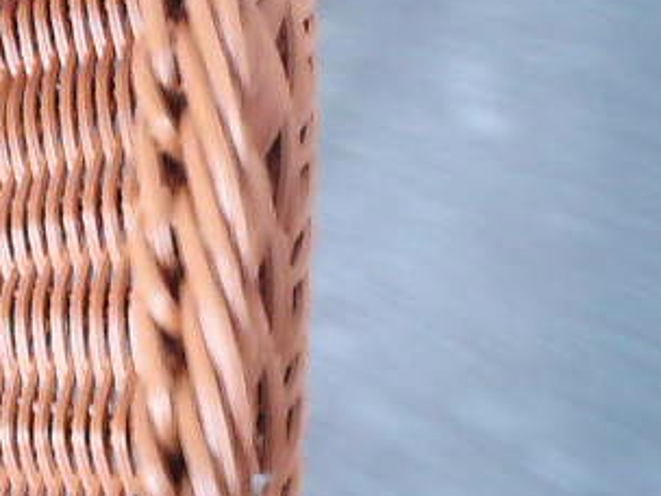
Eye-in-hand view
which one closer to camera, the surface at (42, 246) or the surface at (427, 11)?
surface at (42, 246)
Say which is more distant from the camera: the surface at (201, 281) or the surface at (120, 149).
surface at (120, 149)
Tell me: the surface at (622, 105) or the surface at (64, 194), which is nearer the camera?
surface at (64, 194)
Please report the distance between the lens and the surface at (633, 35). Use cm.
31.6
